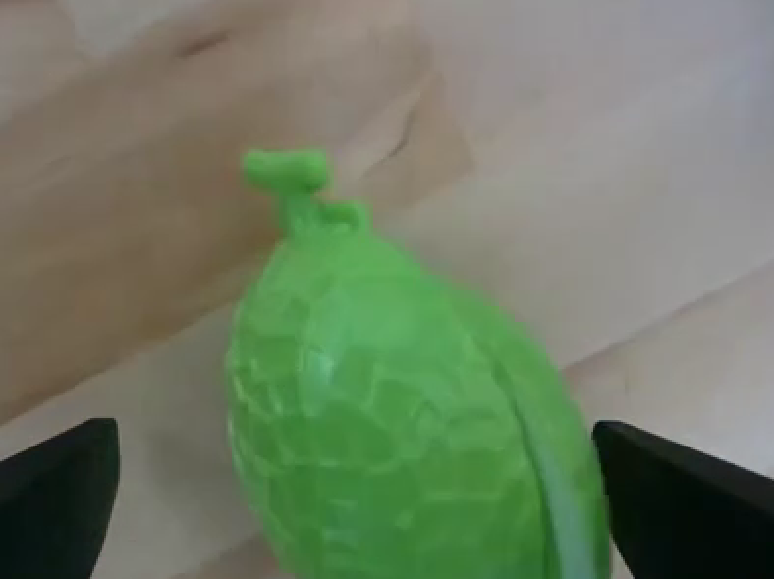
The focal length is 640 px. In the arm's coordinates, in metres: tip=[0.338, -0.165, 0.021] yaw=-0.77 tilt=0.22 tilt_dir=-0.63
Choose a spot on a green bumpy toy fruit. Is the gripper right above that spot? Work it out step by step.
Green bumpy toy fruit: at (415, 456)
Going straight down, the gripper lands at: (359, 448)
Error right in the picture ≈ 0.001 m
Error up in the picture ≈ 0.011 m
Picture right, in the arm's axes = (cos(yaw), sin(yaw)) = (cos(-0.77), sin(-0.77)) = (0.718, -0.696)
Picture up, in the arm's axes = (-sin(yaw), cos(yaw)) = (0.696, 0.718)
Move = error right · picture right + error up · picture up = 0.001 · (0.718, -0.696) + 0.011 · (0.696, 0.718) = (0.008, 0.007) m
Goal = tip + move = (0.338, -0.165) + (0.008, 0.007) = (0.346, -0.158) m
Length of the move = √(0.008² + 0.007²) = 0.011 m
Lined up (within 0.02 m)? 0.011 < 0.02, so yes
